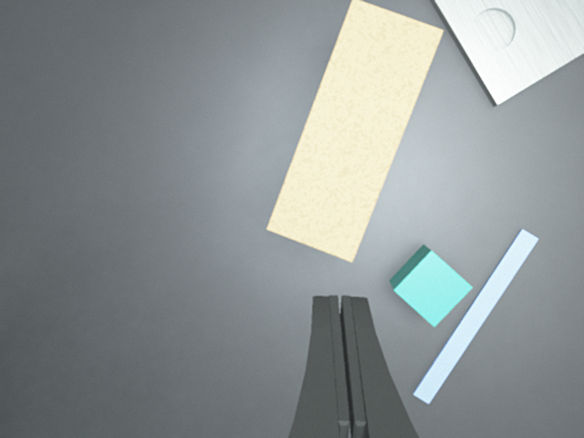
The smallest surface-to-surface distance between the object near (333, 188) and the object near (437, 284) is 4.2 centimetres.
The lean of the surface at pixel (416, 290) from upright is 90 deg.
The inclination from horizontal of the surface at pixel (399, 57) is 0 deg.
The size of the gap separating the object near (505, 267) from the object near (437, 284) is 1.8 centimetres.
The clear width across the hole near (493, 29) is 3.2 centimetres.
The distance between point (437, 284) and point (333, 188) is 11.5 centimetres.
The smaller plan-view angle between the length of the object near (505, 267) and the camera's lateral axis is 59 deg.
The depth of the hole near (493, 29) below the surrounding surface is 0.6 centimetres.
